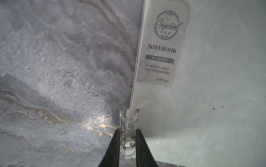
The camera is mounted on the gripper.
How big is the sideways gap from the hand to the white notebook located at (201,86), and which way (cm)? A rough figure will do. right by 6 cm
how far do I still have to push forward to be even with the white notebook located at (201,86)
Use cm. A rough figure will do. ~1 cm
